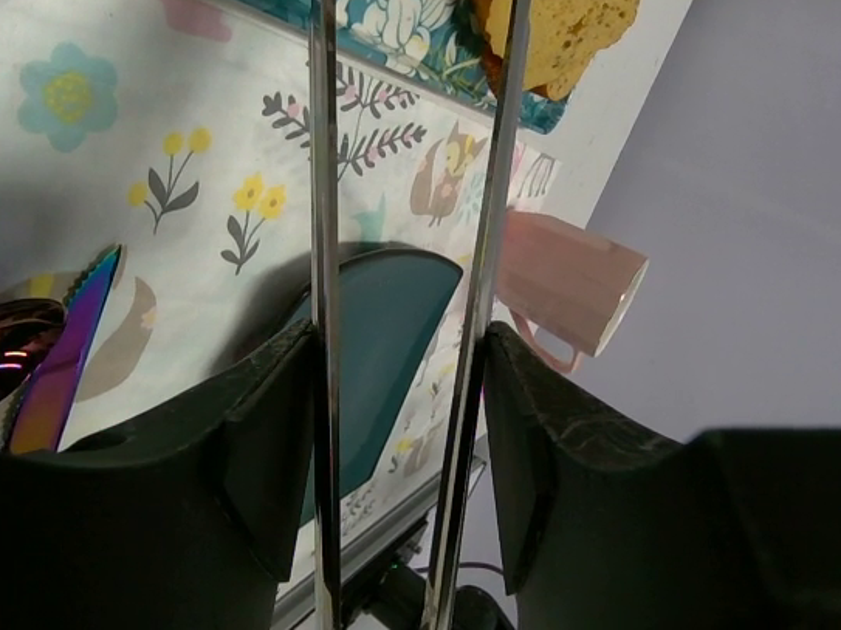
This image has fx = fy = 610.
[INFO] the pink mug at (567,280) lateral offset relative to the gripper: Right by 10.4 centimetres.
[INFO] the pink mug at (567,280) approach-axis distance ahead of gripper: 17.9 centimetres.
